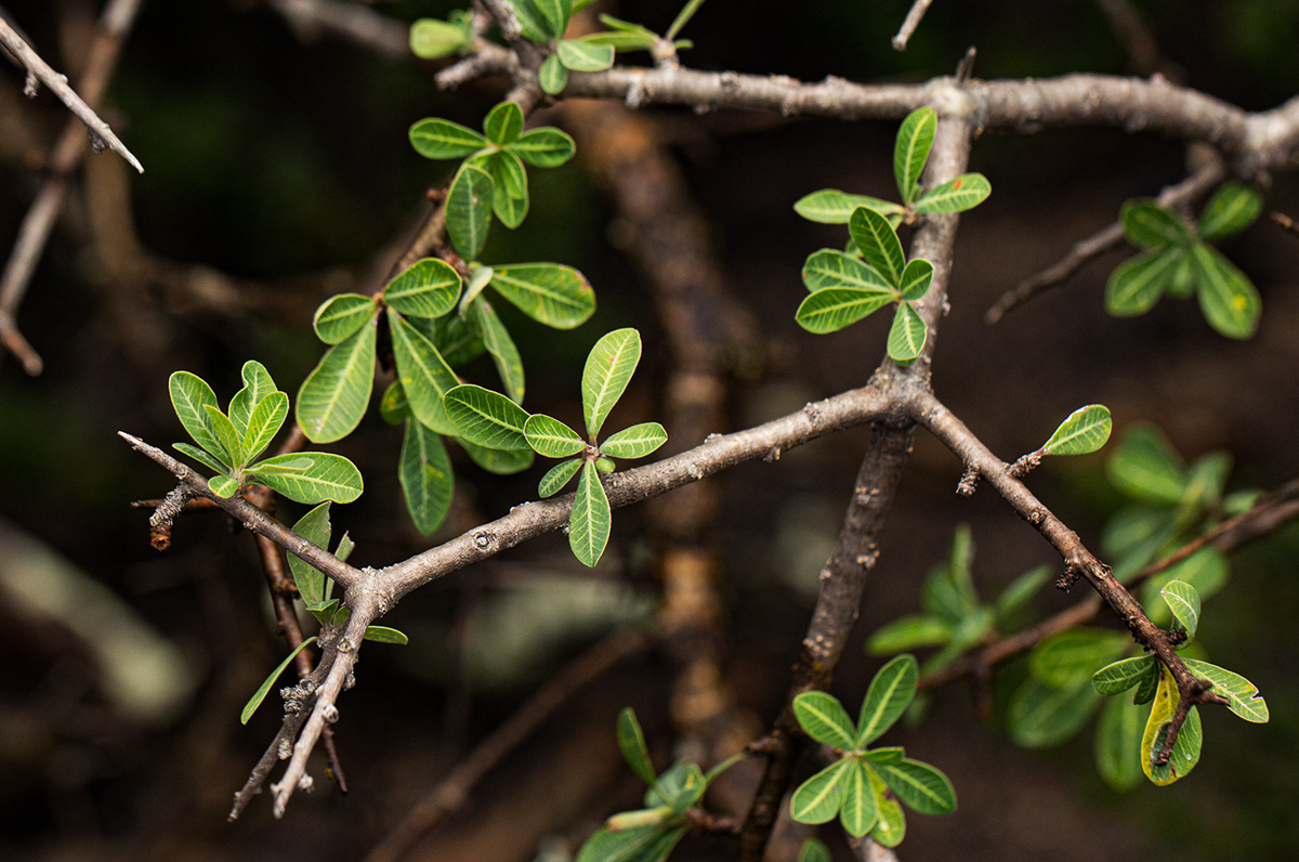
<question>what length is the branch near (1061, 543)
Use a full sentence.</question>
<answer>The longest measurement of the branch near (1061, 543) is around 3.8 inches.</answer>
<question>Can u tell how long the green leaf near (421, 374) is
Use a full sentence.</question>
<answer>The physical length of the green leaf near (421, 374) comes to roughly 1.4 inches.</answer>
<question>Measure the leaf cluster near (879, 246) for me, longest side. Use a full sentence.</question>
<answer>End to end, the leaf cluster near (879, 246) spans about 2.4 inches.</answer>
